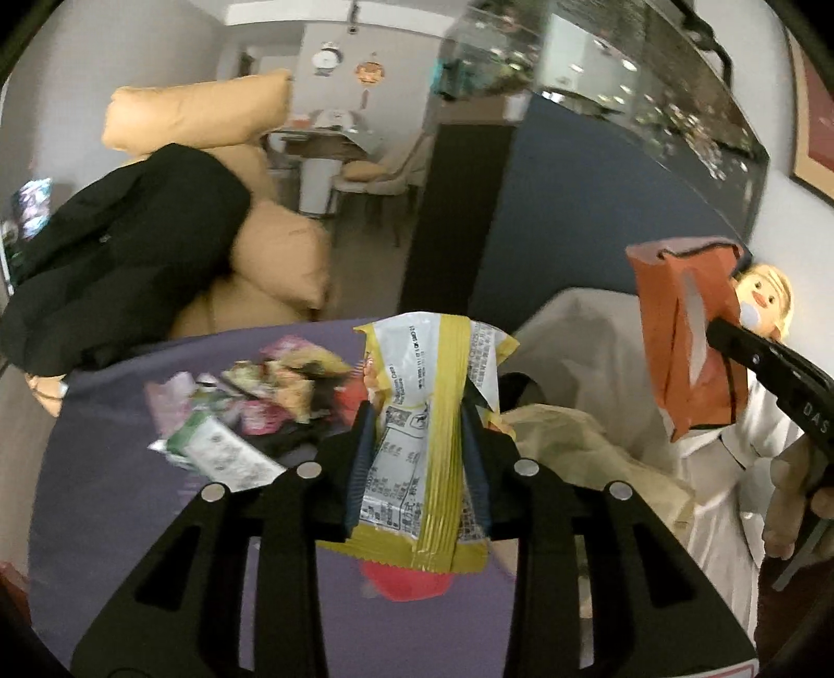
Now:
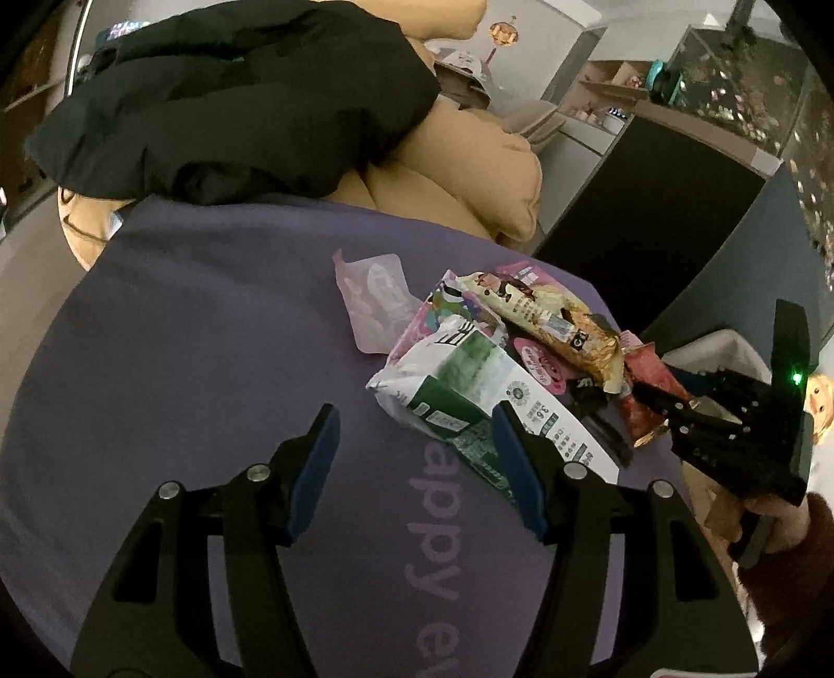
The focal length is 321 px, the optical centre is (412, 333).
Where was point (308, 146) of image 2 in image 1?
[140, 312]
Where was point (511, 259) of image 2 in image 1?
[284, 335]
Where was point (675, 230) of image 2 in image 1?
[464, 227]
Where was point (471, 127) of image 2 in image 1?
[267, 227]
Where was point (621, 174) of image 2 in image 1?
[433, 191]
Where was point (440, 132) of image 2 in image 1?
[247, 241]
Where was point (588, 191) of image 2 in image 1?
[419, 216]
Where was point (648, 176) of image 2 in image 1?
[446, 182]
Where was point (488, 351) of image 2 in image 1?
[202, 418]
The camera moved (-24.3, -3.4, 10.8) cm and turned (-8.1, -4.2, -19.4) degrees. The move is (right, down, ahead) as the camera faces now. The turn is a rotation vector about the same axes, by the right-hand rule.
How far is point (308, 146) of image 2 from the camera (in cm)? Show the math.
In image 1: (140, 312)
Lens distortion: too large to triangulate
Depth ≈ 25.3 cm
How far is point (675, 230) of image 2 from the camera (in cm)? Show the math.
In image 1: (464, 227)
Lens distortion: too large to triangulate
Depth ≈ 37.4 cm
